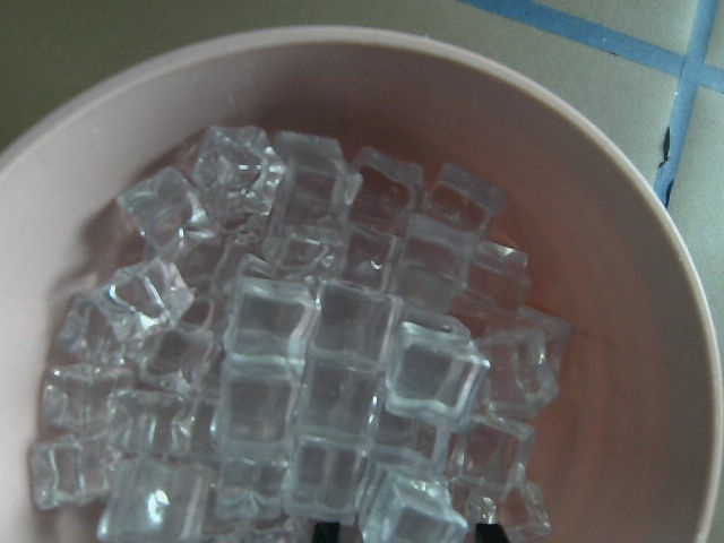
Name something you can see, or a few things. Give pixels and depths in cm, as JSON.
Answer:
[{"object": "ice", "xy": [307, 375], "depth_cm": 15.7}, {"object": "pink bowl", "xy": [634, 260], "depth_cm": 14.7}]

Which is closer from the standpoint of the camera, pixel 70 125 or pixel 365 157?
pixel 70 125

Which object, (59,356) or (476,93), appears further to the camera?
(59,356)

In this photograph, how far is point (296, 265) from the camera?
15.8cm

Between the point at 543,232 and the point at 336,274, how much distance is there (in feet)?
0.225

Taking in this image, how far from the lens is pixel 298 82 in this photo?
13.0 centimetres

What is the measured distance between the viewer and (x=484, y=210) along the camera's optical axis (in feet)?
0.564

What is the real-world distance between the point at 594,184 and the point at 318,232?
0.259 ft

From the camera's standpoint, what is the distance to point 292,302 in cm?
15.5

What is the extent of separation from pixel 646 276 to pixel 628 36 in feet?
0.463

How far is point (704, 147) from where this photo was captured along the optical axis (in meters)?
0.244

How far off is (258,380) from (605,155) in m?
0.113

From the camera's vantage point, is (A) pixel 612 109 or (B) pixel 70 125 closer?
(B) pixel 70 125

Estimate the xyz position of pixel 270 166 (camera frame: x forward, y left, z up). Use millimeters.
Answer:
(155, 27, 30)

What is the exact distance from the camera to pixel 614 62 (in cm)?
23.2

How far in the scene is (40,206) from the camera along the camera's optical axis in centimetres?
12.1

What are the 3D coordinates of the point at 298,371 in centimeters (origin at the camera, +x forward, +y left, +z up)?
(15.7, 2.0, -3.0)

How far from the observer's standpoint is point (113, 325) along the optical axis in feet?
0.496
